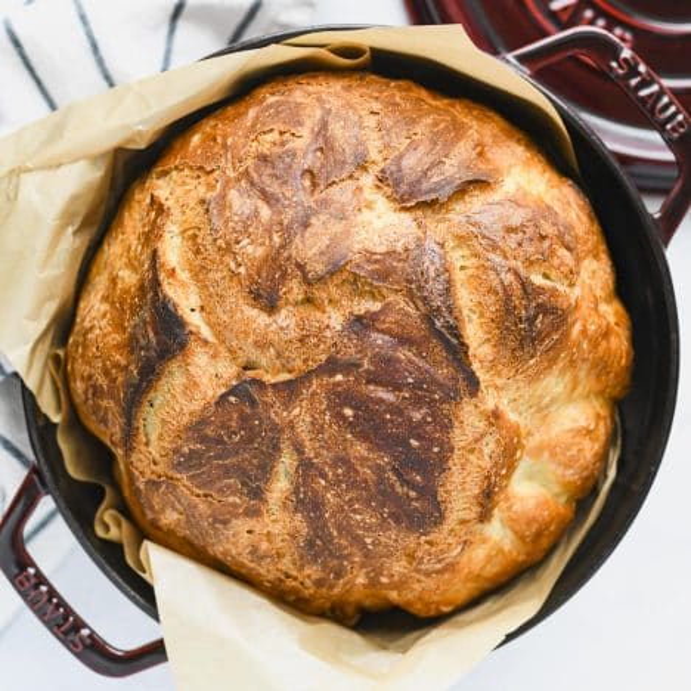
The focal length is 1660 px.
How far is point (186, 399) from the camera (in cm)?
62.2
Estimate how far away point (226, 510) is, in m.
0.64
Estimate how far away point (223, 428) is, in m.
0.62
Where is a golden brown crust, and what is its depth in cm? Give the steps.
Pixel: (352, 344)
Opposite edges: (108, 238), (600, 455)
Span in the image = sqrt((600 - 108)**2 + (455 - 238)**2) = 538 px
Real span ~ 20.0 cm
Depth = focal length * real span / span in the image = 1660 * 20.0 / 538 = 61.7 cm
